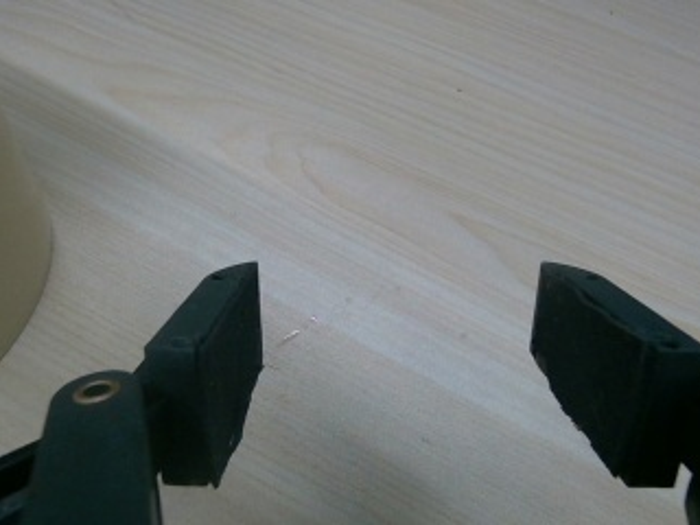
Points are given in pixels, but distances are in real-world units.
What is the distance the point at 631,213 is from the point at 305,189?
0.142 m

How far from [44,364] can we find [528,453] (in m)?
0.142

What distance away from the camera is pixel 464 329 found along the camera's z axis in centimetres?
16.0

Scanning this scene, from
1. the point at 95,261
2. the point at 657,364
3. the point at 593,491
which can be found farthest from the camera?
the point at 95,261

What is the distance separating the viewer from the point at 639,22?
1.053ft

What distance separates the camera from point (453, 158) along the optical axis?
21.1cm

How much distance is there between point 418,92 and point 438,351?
5.51 inches

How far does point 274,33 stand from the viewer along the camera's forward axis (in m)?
0.250

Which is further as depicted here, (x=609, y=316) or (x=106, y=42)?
(x=106, y=42)

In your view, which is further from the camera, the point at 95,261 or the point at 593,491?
the point at 95,261

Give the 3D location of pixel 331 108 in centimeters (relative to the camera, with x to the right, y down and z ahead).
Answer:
(-0.9, -7.1, 22.0)

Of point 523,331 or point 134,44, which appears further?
point 134,44

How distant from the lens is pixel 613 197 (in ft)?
0.689

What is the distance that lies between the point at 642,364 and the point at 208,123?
18.5 centimetres

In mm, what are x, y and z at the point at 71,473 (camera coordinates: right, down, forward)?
(-30, 22, 51)

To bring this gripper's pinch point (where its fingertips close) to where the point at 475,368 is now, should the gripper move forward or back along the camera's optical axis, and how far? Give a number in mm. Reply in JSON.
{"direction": "forward", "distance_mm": 40}

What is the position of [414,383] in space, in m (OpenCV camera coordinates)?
(0.020, 0.037, 0.147)

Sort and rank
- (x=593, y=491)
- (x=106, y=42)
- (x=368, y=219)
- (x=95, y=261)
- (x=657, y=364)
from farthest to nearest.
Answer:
(x=106, y=42)
(x=368, y=219)
(x=95, y=261)
(x=593, y=491)
(x=657, y=364)

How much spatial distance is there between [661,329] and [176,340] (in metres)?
0.073

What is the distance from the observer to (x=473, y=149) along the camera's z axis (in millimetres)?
216

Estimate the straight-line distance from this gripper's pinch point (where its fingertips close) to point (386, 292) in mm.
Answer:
53

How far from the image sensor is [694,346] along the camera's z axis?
0.219 ft

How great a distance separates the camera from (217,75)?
22.3 cm

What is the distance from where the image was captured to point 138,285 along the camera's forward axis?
15.4 cm

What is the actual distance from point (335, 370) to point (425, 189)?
0.292ft

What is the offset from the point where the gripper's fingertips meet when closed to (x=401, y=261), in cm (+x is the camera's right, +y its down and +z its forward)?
(0.9, -0.7, 6.2)

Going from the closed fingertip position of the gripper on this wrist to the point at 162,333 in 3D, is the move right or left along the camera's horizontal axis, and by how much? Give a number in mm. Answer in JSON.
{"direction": "left", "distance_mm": 38}
